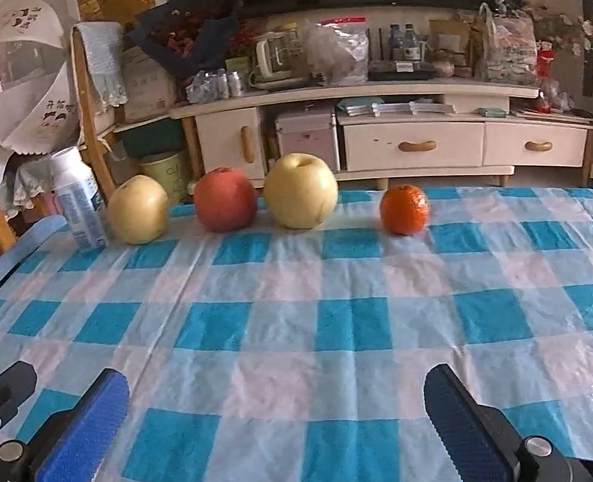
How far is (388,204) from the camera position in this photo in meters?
0.36

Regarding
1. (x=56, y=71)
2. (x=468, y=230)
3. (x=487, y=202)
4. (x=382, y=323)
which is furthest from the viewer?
(x=56, y=71)

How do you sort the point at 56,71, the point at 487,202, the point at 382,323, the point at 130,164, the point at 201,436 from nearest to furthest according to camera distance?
1. the point at 201,436
2. the point at 382,323
3. the point at 487,202
4. the point at 56,71
5. the point at 130,164

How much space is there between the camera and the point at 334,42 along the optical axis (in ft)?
3.82

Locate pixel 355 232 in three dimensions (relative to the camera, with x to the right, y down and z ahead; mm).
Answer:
(61, -9, 377)

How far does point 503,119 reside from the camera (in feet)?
4.04

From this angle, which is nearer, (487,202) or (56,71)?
(487,202)

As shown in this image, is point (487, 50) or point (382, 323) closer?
point (382, 323)

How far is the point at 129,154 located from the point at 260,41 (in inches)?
30.56

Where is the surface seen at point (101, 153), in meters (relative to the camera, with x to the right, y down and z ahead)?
(-0.778, -0.364, 1.318)

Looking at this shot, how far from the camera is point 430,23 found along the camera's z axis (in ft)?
4.31

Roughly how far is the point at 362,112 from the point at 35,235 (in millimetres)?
1173

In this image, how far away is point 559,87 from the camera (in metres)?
1.26

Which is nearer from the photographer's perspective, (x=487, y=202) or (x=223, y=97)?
(x=487, y=202)

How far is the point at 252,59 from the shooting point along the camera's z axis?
1.36m

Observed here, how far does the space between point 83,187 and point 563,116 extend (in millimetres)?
1675

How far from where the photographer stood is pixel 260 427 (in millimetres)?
202

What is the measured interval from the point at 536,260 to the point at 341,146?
3.702ft

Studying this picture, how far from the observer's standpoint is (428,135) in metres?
1.30

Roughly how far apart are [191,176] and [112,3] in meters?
0.97

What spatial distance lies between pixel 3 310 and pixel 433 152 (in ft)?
4.55

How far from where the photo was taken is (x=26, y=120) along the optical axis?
3.274ft

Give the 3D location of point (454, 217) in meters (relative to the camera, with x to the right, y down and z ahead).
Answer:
(0.173, -0.028, 0.381)
